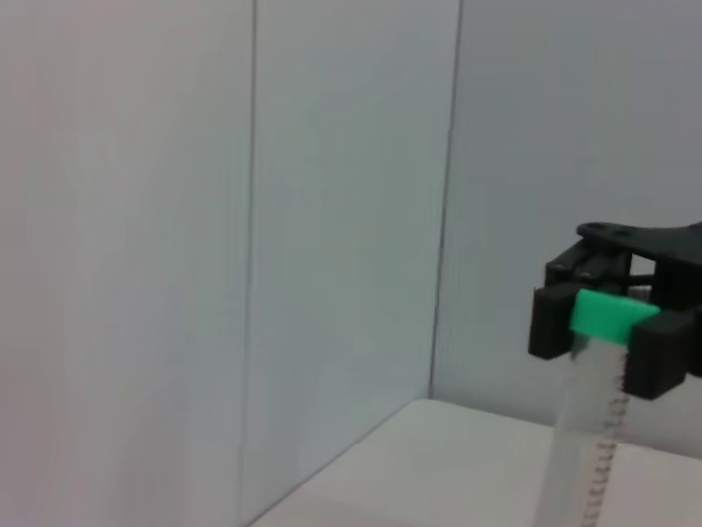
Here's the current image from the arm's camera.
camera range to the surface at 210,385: 49.4 cm
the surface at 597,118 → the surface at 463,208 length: 16.4 cm
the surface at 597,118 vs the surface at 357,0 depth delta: 16.4 cm
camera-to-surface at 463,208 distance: 83.0 cm
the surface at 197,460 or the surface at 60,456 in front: the surface at 60,456
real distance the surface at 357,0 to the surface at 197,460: 36.8 cm
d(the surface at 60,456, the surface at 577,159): 57.9 cm
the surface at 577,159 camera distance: 77.1 cm
